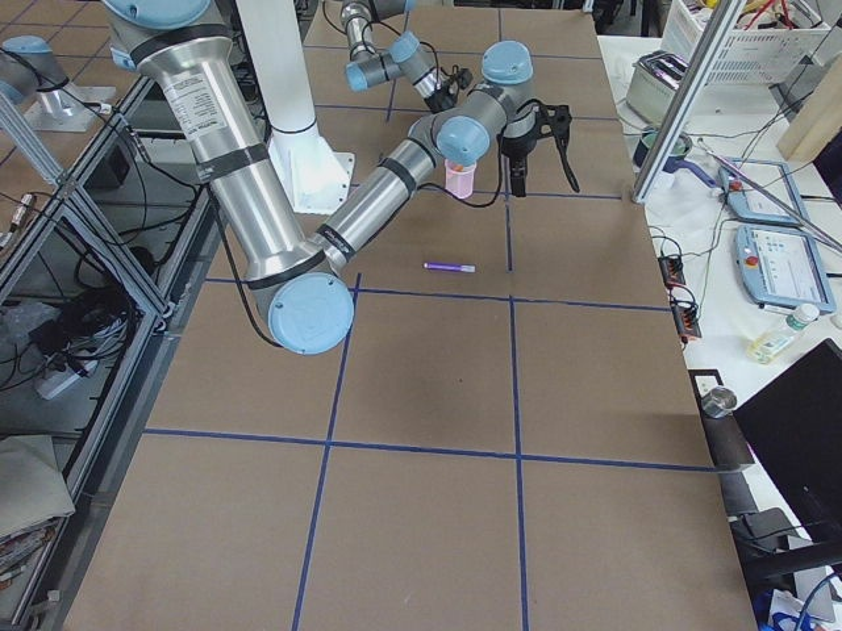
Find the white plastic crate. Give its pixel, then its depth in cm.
(767, 40), 184.5 cm
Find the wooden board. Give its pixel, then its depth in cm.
(820, 116), 158.9 cm
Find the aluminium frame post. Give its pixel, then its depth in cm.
(690, 97), 115.7 cm
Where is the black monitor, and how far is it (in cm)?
(793, 425), 85.7 cm
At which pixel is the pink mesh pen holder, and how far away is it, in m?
(459, 180), 1.419 m
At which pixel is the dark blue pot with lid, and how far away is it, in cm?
(676, 161), 160.6 cm
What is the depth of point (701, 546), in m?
0.911
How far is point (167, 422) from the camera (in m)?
1.050
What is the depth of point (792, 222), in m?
1.506
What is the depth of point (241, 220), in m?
0.626
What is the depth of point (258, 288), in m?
0.649
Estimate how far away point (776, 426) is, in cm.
89.4
